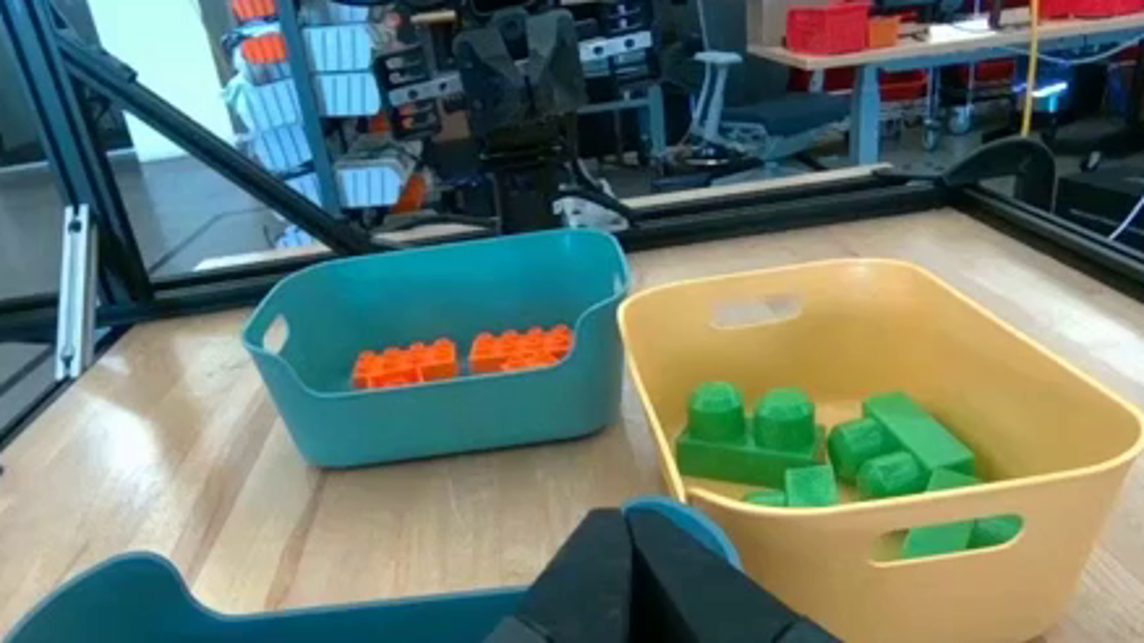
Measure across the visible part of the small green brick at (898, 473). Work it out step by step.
Real size: about 2.6 cm
Opposite edges: (857, 479), (926, 470)
Size in the image = sqrt((926 - 857)^2 + (479 - 470)^2) = 70 px
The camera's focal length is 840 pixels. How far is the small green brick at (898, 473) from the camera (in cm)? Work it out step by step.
Depth = focal length * real size / size in the image = 840 * 2.6 / 70 = 31.2 cm
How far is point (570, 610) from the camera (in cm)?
7.4
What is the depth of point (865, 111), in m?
2.552
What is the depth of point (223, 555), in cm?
38.5
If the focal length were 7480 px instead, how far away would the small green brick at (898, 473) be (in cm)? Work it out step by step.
Depth = focal length * real size / size in the image = 7480 * 2.6 / 70 = 277.8 cm
